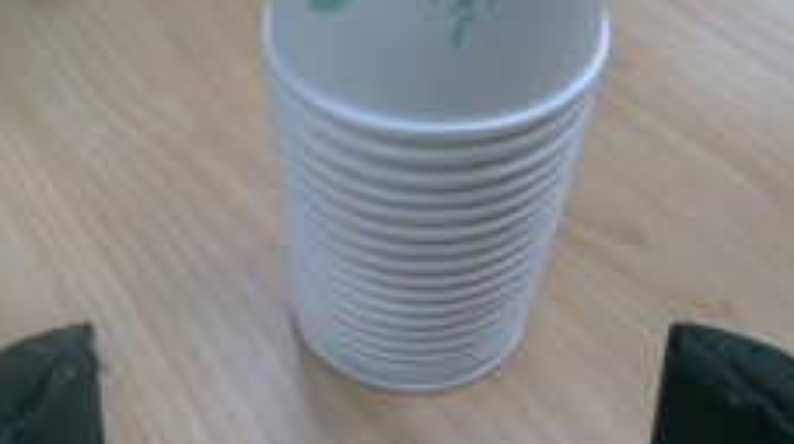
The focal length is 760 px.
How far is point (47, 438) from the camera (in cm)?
7.9
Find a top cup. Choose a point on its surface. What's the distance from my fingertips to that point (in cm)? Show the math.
Where the fingertips would meet: pixel (376, 372), depth ≈ 11.2 cm
Top cup: pixel (438, 5), depth ≈ 12.4 cm
Forward = object depth − fingertip depth = 12.4 − 11.2 = 1.2 cm
Right of the fingertips ≈ 1.1 cm
Down from the fingertips ≈ -5.9 cm
Distance = √(forward² + right² + down²) = √(1.2² + 1.1² + (-5.9)²) = 6.1 cm
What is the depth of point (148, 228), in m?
0.259
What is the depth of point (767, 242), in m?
0.244
